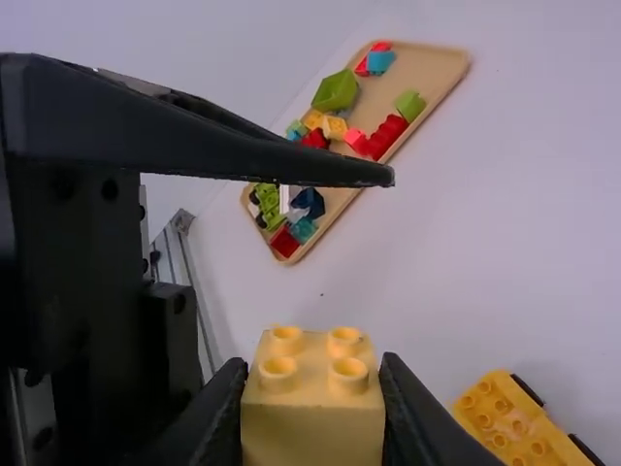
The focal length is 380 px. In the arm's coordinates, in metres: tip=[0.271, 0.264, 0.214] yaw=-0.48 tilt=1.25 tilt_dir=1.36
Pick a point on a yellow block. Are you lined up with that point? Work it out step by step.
Yellow block: at (312, 388)
Going straight down, the gripper lands at: (314, 377)
Offset right in the picture ≈ 0.005 m
Offset up in the picture ≈ -0.005 m
Picture right, in the arm's axes = (cos(yaw), sin(yaw)) = (cos(-0.48), sin(-0.48)) = (0.887, -0.462)
Picture up, in the arm's axes = (-sin(yaw), cos(yaw)) = (0.462, 0.887)
Move = offset right · picture right + offset up · picture up = 0.005 · (0.887, -0.462) + (-0.005) · (0.462, 0.887) = (0.002, -0.007) m
Target = tip + move = (0.271, 0.264) + (0.002, -0.007) = (0.273, 0.257) m
Distance to move = √(0.002² + (-0.007)²) = 0.007 m
Lined up (within 0.02 m)? 0.007 < 0.02, so yes
